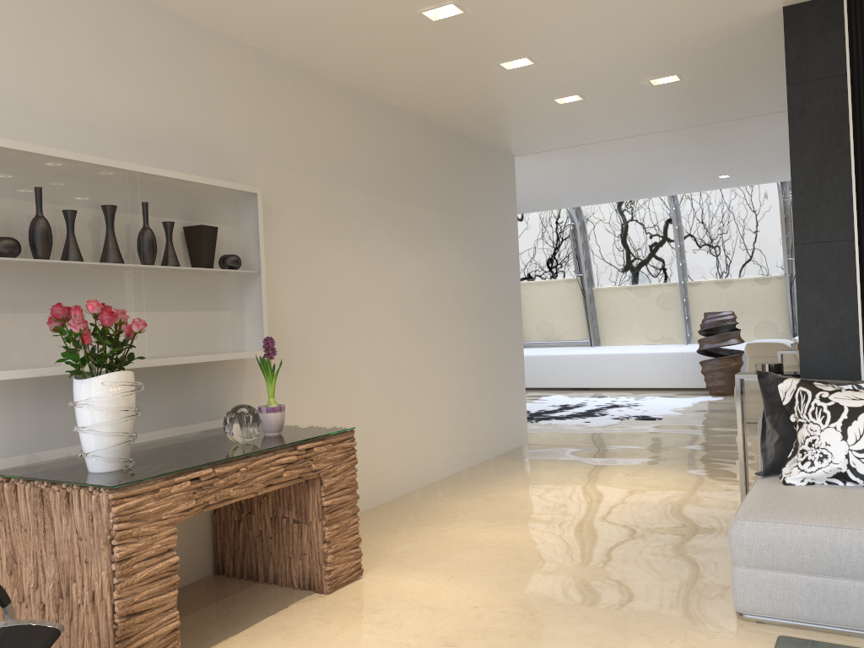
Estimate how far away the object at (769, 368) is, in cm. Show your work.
Endpoints: (755, 368), (783, 368)
Real span: about 16.2 cm
Span in pixels = 783 - 755 = 28 px
Focal length: about 750 px
Depth = focal length * real span / span in pixels = 750 * 16.2 / 28 = 433.9 cm
